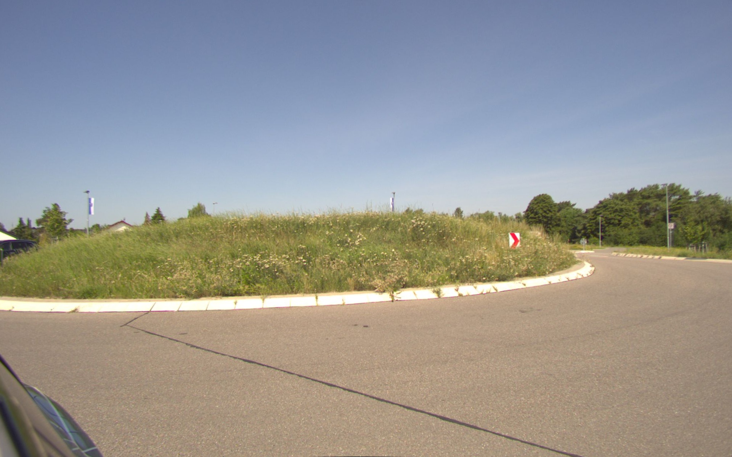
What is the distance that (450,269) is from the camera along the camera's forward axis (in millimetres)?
9300

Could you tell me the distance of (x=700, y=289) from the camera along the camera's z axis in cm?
855

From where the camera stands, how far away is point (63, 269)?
9.76m

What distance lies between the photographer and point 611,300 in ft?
24.0

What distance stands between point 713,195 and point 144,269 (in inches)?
3791

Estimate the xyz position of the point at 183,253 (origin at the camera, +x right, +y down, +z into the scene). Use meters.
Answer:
(-4.94, 0.71, 10.59)

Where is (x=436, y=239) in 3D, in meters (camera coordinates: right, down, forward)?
(2.33, 0.37, 11.64)

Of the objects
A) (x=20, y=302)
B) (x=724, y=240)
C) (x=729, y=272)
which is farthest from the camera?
(x=724, y=240)

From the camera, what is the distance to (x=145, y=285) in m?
7.95

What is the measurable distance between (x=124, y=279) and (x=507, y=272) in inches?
339

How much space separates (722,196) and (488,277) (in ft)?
299

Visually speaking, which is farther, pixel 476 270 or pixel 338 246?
pixel 338 246

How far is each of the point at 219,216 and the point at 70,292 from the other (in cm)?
836

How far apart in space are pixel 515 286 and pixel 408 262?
2.51 m

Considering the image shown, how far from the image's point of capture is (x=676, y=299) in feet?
24.4

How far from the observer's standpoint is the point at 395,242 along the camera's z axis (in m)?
11.0

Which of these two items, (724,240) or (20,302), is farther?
(724,240)

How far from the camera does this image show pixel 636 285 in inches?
365

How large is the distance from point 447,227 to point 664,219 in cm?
8867

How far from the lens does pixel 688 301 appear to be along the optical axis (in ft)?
23.9

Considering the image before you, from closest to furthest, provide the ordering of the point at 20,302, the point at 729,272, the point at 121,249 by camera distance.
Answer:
the point at 20,302, the point at 121,249, the point at 729,272

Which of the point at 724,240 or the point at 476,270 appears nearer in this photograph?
the point at 476,270

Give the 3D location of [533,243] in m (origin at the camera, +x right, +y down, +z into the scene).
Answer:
(5.01, 0.46, 11.01)
